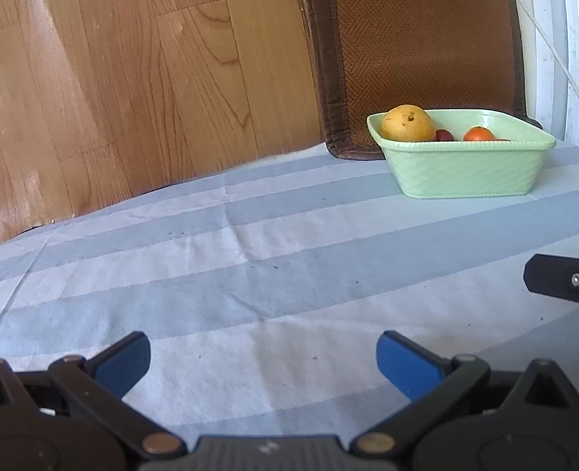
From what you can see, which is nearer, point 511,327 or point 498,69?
point 511,327

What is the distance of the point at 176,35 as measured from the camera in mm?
384

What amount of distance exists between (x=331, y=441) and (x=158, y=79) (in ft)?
1.484

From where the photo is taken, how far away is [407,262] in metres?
0.228

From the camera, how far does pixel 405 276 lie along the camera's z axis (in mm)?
217

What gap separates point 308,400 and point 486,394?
91 millimetres

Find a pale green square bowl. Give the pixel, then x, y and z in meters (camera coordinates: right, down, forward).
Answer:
[460,169], at (0.143, -0.056, 0.277)

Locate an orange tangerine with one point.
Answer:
[478, 134]

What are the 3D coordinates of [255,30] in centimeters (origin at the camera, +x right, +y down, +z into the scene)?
(-3.9, -25.6, 40.1)

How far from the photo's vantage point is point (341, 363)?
168 mm

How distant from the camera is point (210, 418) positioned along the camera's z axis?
148mm

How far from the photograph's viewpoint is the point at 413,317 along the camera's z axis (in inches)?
7.32

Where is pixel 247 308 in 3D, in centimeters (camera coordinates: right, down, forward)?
(-2.5, 4.4, 21.3)

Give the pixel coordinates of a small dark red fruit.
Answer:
(444, 135)

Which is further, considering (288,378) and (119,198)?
(119,198)

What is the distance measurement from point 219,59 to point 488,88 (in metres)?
0.417

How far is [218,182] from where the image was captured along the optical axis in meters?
0.437

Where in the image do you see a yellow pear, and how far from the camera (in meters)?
(407, 123), 0.358 meters

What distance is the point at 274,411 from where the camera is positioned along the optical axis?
0.488ft

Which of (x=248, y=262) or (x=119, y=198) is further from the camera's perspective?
(x=119, y=198)

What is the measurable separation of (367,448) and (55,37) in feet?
1.675
